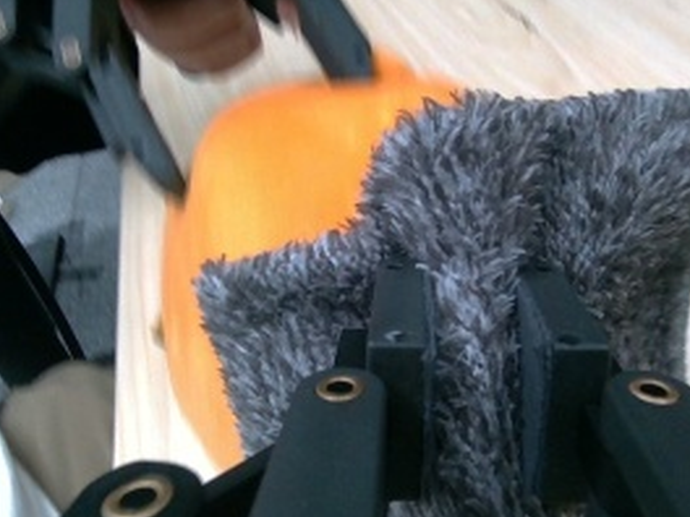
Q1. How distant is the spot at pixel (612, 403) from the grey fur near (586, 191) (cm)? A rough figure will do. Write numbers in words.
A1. Four centimetres

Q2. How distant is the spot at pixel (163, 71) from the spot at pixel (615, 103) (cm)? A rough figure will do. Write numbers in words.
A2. Forty centimetres

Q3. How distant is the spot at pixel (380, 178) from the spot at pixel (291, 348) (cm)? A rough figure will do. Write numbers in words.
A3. Three centimetres

